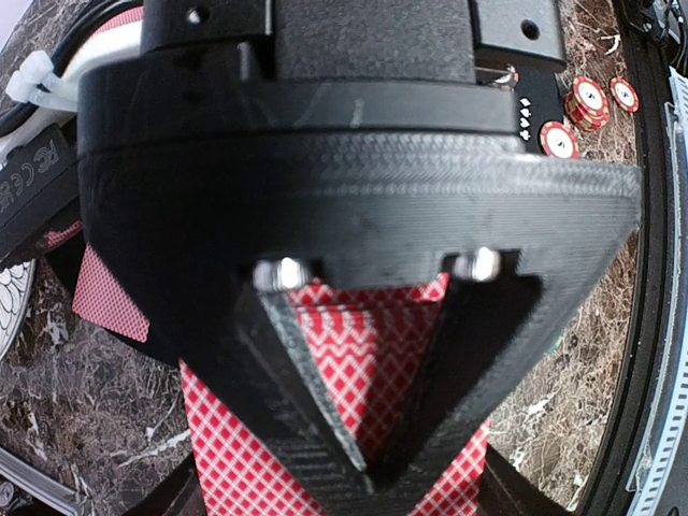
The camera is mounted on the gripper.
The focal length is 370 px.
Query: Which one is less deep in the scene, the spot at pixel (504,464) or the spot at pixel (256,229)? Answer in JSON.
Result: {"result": "spot at pixel (256,229)"}
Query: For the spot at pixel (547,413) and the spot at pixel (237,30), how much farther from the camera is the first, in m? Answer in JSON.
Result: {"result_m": 0.195}
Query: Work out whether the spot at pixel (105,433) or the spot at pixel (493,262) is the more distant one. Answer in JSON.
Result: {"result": "spot at pixel (105,433)"}
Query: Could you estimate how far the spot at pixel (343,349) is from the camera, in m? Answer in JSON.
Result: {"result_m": 0.067}
